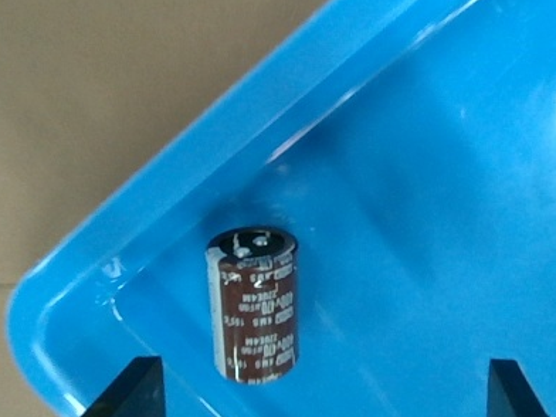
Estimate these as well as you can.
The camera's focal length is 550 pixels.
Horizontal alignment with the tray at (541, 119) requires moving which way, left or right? right
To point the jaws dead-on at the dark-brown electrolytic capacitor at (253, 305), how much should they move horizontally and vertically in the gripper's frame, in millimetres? left: 24, up: 22
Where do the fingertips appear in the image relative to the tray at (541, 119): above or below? below
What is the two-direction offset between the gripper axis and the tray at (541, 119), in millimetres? right: 67, up: 81
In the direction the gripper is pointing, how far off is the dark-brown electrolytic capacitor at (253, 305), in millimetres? 12
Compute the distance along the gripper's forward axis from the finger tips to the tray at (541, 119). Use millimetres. 16
